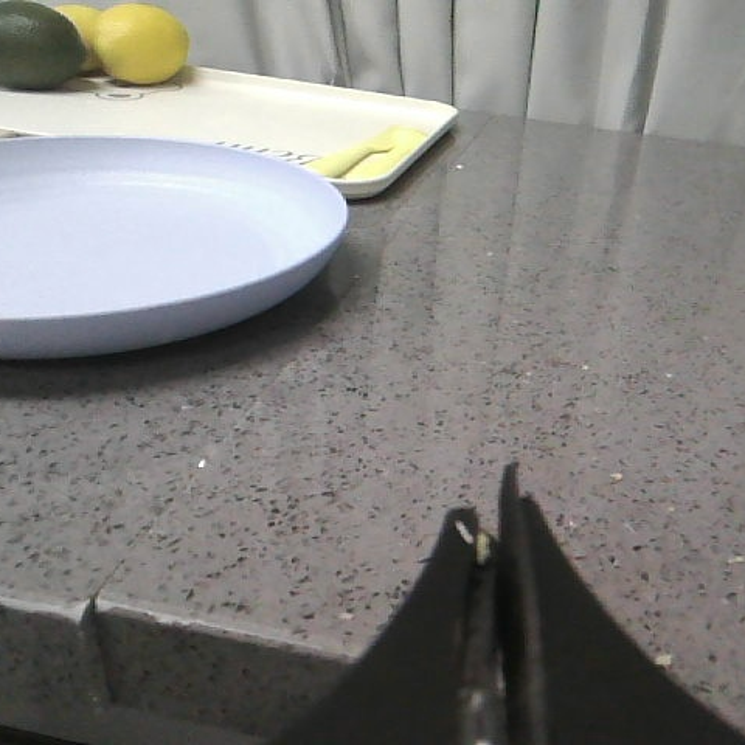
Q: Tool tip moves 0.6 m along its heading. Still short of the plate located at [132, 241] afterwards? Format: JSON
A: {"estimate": false}
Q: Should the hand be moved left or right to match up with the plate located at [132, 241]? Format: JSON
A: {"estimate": "left"}
